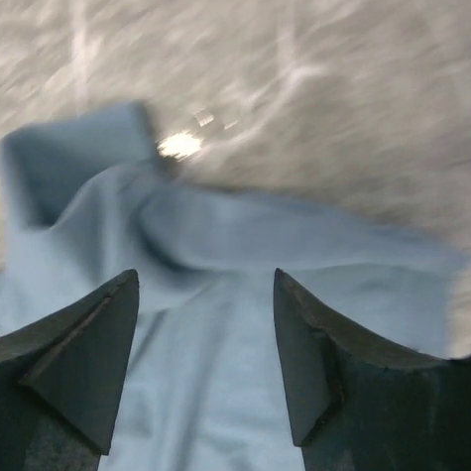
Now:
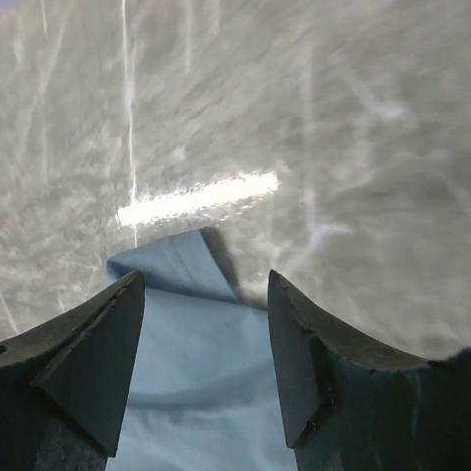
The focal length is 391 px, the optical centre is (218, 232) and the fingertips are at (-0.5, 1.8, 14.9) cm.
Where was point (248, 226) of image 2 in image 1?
[216, 76]
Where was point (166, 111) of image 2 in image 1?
out of view
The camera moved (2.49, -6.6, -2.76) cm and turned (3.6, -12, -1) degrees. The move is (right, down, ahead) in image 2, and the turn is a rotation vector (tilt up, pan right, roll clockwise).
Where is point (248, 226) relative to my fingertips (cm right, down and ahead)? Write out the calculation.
In image 1: (216, 76)
Lens distortion: small
With the camera's turn undone = (216, 76) rotated by (-3.6, 12, 1) degrees = (301, 102)
Disparity in y = 102 - 226 = -124 px
Pixels from centre = 102 - 232 = -130 px
Depth = (focal length * move down - pixels from centre * move ahead) / disparity = (391 * (-6.6) - (-130) * (-2.76)) / (-124) = (-2580.6 - 358.8) / (-124) = -2939.4 / (-124) = 23.7 cm
Right of the camera = (x - centre x) * depth / focal length = (248 - 218) * 23.7 / 391 = 1.8 cm
Down from the camera = (y - centre y) * depth / focal length = (226 - 232) * 23.7 / 391 = -0.4 cm
From the fingertips = (right, down, depth) - fingertips = (1.8, -0.4, 23.7) - (-0.5, 1.8, 14.9) = (2.3, -2.2, 8.8) cm
If I closed now, would that point be between the fingertips? no
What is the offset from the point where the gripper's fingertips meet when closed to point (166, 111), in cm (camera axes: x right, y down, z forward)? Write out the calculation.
In image 1: out of view, so can't triangulate
Depth by eye: about 23.8 cm
Right of the camera = (x - centre x) * depth / focal length = (166 - 218) * 23.8 / 391 = -3.2 cm
Down from the camera = (y - centre y) * depth / focal length = (111 - 232) * 23.8 / 391 = -7.4 cm
From the fingertips = (right, down, depth) - fingertips = (-3.2, -7.4, 23.8) - (-0.5, 1.8, 14.9) = (-2.7, -9.2, 8.9) cm
If I closed now, would that point be between the fingertips? no
